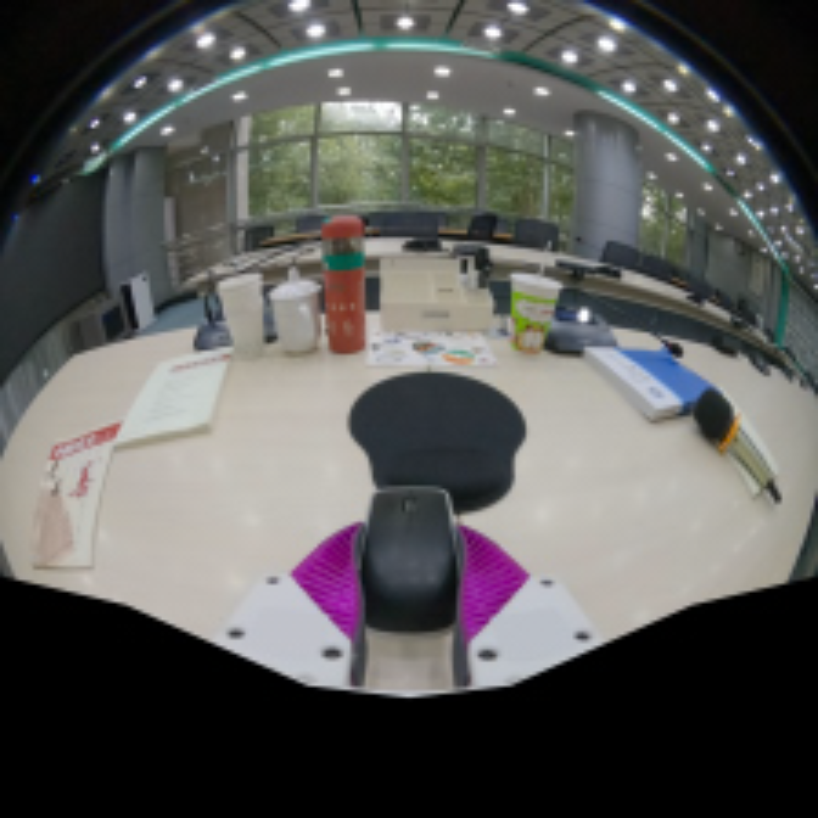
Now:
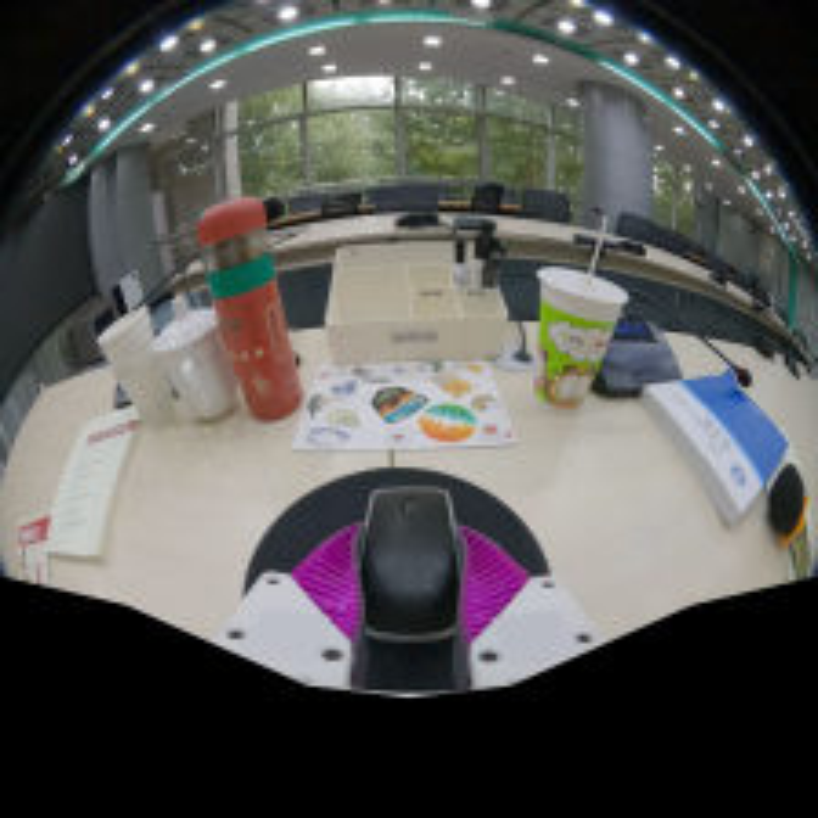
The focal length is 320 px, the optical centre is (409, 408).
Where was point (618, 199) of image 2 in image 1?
[607, 228]
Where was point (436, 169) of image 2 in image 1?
[433, 196]
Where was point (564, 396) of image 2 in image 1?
[526, 344]
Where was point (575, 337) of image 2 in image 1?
[530, 308]
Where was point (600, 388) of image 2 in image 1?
[552, 347]
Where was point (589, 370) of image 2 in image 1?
[541, 329]
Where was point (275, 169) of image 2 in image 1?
[279, 187]
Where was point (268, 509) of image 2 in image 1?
[357, 388]
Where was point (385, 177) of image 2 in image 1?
[385, 201]
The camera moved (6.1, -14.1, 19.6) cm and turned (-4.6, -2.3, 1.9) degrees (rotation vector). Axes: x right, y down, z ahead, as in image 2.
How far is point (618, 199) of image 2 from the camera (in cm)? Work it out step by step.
In image 1: (607, 228)
Lens distortion: too large to triangulate
Estimated depth ≈ 242.9 cm
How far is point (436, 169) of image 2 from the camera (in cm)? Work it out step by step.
In image 1: (433, 196)
Lens distortion: too large to triangulate
Estimated depth ≈ 377.7 cm
